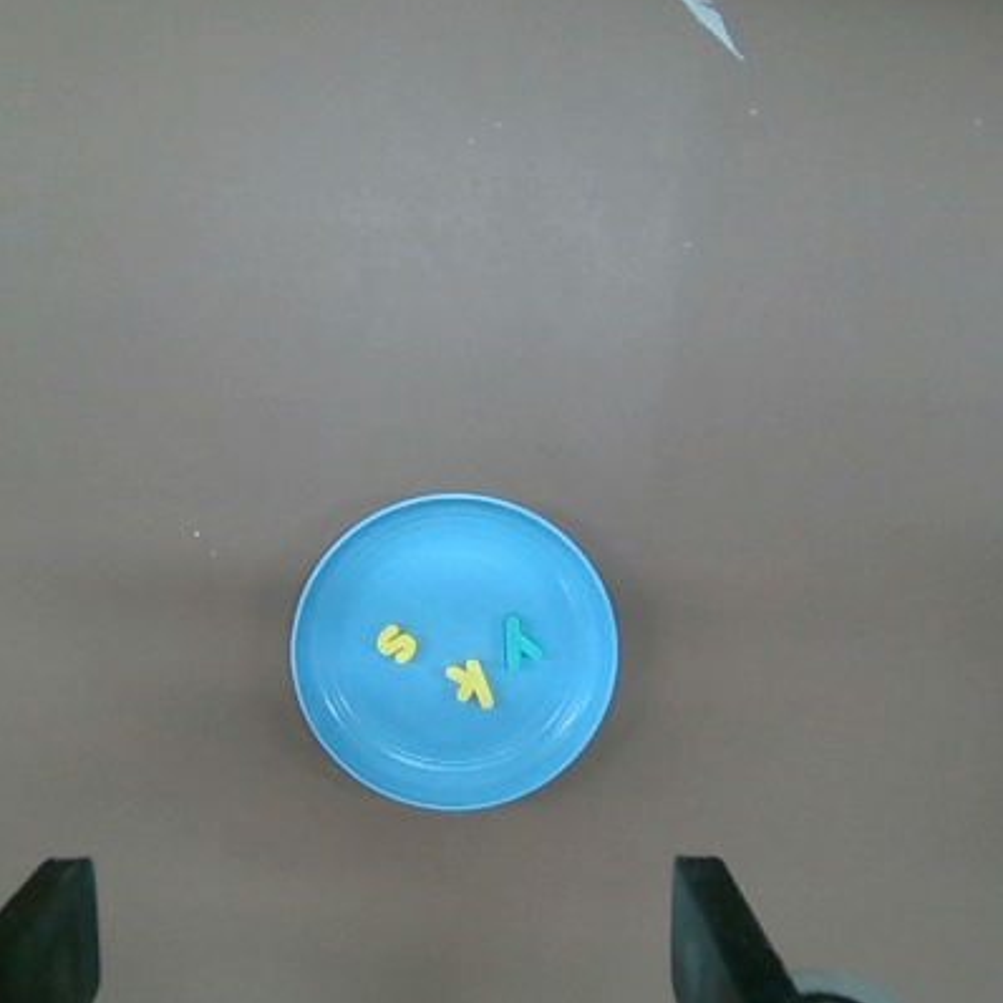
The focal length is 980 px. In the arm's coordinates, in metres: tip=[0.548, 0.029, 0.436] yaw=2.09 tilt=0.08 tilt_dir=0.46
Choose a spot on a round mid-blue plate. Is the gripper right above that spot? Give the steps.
Round mid-blue plate: pixel (454, 638)
Where the gripper would land: (435, 496)
Gap right in the image ≈ 0.011 m
Gap up in the image ≈ -0.092 m
Image right, in the arm's axes = (cos(yaw), sin(yaw)) = (cos(2.09), sin(2.09)) = (-0.496, 0.868)
Image up, in the arm's axes = (-sin(yaw), cos(yaw)) = (-0.868, -0.496)
Move = gap right × image right + gap up × image up = 0.011 × (-0.496, 0.868) + (-0.092) × (-0.868, -0.496) = (0.074, 0.055) m
New position = tip + move = (0.548, 0.029) + (0.074, 0.055) = (0.622, 0.084) m
Length of the move = √(0.074² + 0.055²) = 0.092 m
Lined up (within 0.02 m)? 0.092 ≥ 0.02, so no
